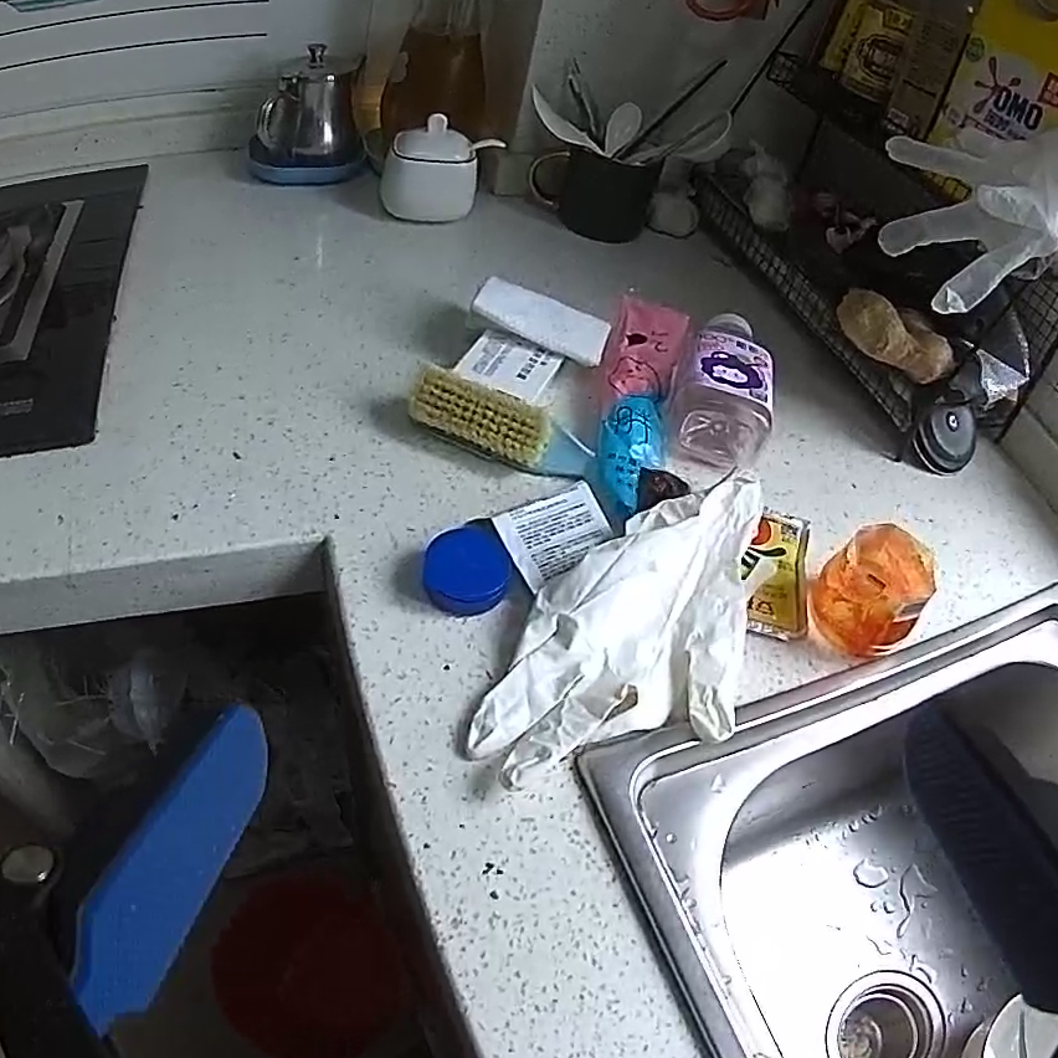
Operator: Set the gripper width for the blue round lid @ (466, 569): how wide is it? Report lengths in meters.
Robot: Looks like 0.047 meters.
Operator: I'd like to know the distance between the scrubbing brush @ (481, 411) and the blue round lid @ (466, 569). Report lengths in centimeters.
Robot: I get 10.4 centimeters.
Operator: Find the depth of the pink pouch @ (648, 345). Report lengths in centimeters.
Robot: Somewhere near 50.7 centimeters.
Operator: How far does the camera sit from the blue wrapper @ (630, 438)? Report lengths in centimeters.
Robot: 45.5 centimeters, roughly.
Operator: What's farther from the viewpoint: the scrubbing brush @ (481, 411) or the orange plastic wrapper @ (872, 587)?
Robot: My answer is the scrubbing brush.
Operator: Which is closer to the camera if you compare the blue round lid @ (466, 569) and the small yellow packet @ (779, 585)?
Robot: The blue round lid is the nearer one.
